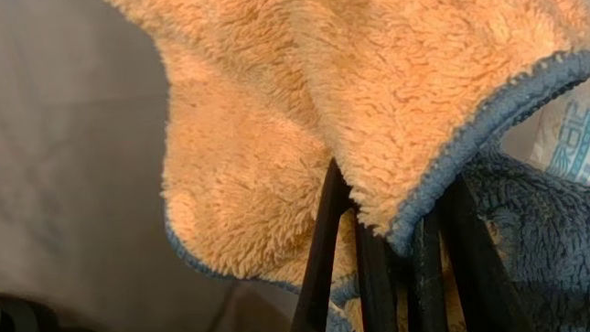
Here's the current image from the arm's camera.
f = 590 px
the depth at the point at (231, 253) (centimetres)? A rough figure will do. 14 centimetres
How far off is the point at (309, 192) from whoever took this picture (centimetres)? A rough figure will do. 13 centimetres
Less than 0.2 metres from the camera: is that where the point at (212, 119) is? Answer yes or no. yes
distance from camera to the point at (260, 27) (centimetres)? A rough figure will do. 12 centimetres
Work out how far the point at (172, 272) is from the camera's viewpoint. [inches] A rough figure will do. 21 inches
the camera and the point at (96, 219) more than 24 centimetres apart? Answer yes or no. yes
